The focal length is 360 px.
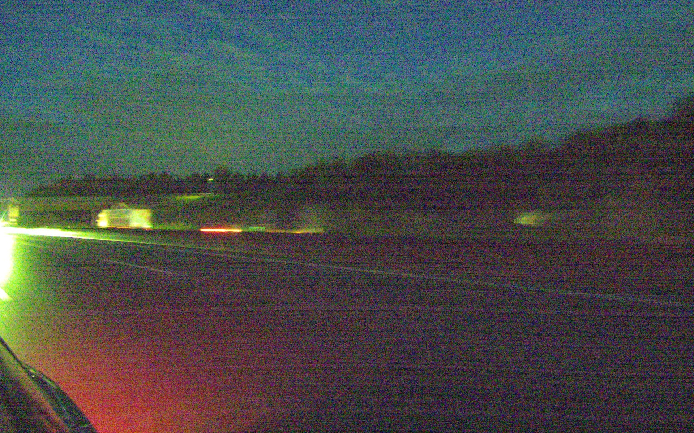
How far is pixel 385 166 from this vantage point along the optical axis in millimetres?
43981

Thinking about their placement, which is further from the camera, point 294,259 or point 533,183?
point 533,183

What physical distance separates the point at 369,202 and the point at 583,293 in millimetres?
39385

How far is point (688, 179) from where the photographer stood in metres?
25.1

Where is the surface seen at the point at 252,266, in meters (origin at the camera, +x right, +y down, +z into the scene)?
(-2.88, 1.60, 11.68)

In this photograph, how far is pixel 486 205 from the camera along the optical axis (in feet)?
116

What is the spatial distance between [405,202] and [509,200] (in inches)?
467

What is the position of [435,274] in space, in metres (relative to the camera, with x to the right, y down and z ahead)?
(2.43, 1.49, 9.30)

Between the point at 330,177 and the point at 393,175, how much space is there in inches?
529

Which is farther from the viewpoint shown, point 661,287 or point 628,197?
point 628,197

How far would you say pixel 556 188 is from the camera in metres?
31.6

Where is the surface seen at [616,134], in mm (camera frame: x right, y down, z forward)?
(26091, -7479, 34299)

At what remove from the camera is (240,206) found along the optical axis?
66.4 meters

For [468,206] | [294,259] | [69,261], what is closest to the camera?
[294,259]

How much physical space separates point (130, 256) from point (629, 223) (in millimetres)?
31917

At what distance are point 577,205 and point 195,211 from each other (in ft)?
225

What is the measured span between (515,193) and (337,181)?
24.6 metres

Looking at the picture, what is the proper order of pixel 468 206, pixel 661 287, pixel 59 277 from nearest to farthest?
pixel 661 287, pixel 59 277, pixel 468 206

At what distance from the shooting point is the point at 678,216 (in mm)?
25075

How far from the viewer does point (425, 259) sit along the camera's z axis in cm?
1033

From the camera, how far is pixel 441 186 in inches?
1497

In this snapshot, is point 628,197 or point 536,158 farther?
point 536,158

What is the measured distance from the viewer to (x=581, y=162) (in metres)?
30.2
